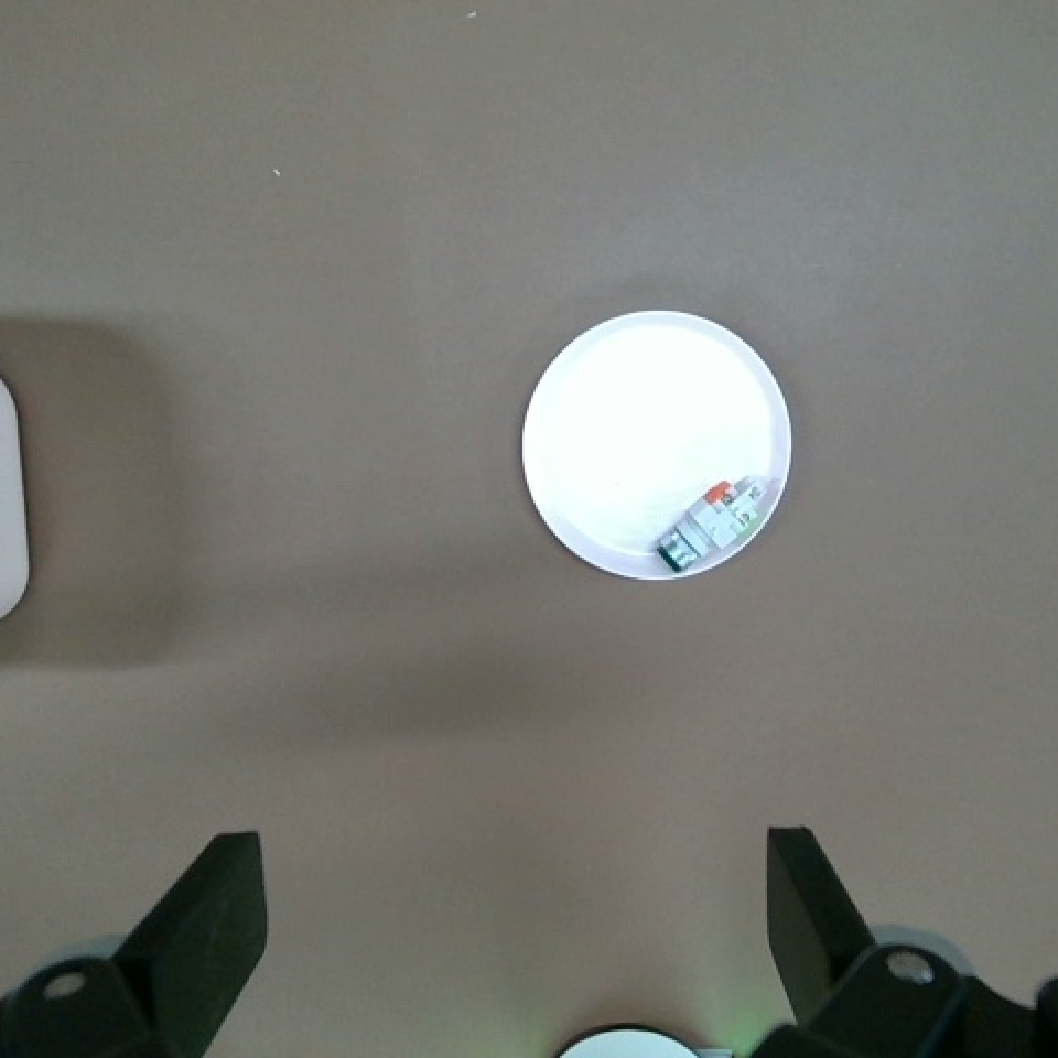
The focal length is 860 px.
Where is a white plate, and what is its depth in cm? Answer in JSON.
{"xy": [622, 422], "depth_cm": 59.8}
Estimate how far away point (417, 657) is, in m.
0.633
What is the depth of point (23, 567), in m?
0.605
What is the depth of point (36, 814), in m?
0.661
